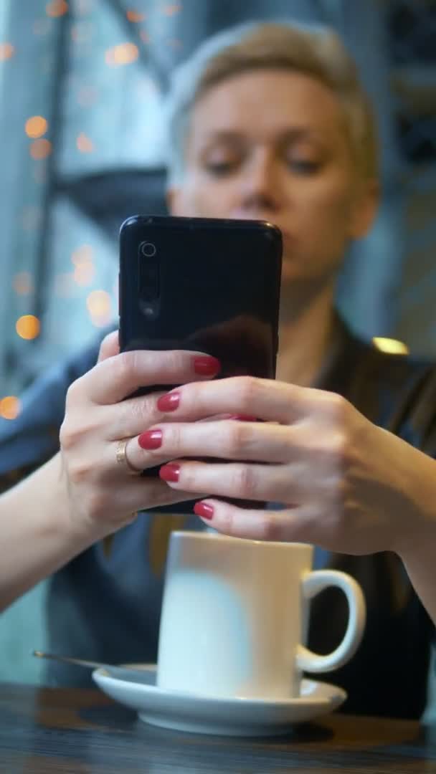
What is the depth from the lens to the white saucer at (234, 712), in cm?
49.9
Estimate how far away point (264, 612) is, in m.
0.52
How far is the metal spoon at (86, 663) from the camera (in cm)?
59.2
